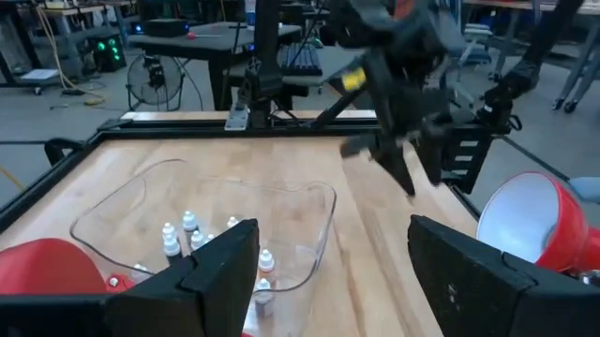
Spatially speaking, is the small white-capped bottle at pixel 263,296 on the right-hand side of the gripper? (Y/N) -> N.
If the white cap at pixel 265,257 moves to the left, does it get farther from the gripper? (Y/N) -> Y.
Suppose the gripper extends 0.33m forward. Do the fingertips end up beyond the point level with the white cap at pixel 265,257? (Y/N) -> Y.
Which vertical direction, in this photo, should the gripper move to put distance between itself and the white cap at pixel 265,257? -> up
